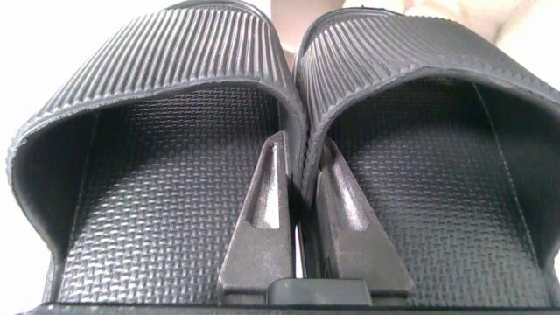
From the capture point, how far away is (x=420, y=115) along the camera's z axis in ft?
0.612

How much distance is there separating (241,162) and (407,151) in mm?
104

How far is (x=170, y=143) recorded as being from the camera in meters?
0.173

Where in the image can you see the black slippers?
(166, 201)

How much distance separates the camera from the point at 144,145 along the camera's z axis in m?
0.170

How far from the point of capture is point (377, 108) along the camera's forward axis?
0.187 metres

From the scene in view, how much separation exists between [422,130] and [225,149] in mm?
125

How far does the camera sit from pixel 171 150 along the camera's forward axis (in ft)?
0.561

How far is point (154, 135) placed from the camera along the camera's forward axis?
0.567ft

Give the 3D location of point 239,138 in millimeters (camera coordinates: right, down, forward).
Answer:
(-23, -11, 173)

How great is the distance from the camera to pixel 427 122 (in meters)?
0.184

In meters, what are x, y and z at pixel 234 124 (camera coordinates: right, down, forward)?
(-0.026, -0.020, 0.176)

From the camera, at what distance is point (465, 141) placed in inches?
6.73

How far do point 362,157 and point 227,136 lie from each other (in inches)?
3.33
